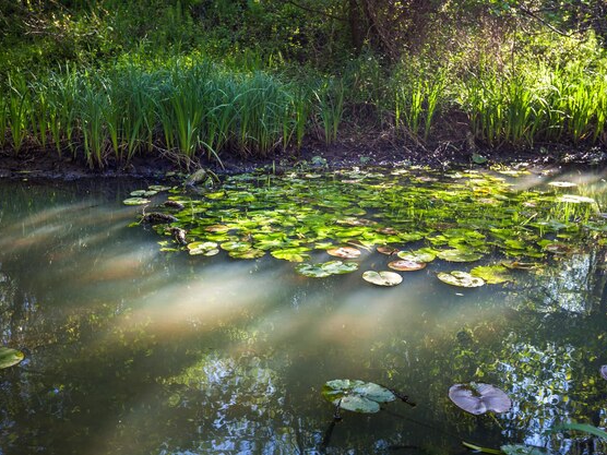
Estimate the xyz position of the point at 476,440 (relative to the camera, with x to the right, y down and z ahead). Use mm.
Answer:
(443, 545, 1332)

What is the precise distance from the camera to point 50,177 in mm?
4397

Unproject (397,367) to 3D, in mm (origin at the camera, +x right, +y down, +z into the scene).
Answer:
(305, 451, 1677)

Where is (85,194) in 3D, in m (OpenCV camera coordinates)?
(-1.67, -0.25, 3.96)

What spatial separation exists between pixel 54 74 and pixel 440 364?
14.4ft

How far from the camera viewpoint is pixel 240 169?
187 inches

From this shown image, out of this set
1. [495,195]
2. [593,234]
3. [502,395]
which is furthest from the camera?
[495,195]

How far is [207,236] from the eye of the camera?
9.34 feet

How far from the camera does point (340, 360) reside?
171 cm

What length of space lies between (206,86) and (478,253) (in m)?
3.00

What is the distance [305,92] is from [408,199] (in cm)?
208

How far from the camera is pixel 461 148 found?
210 inches

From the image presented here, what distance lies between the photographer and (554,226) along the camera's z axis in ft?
9.97

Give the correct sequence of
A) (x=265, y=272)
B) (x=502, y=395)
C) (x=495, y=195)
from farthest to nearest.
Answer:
(x=495, y=195)
(x=265, y=272)
(x=502, y=395)

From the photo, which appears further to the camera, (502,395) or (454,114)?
(454,114)

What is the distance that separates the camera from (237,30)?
26.1ft

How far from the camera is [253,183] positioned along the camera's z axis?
4216 millimetres

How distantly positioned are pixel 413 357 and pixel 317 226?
136cm

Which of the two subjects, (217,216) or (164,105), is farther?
(164,105)

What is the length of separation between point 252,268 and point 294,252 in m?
0.25

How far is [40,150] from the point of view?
15.0 ft

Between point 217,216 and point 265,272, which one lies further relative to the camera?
point 217,216

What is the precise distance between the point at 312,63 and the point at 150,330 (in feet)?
19.0
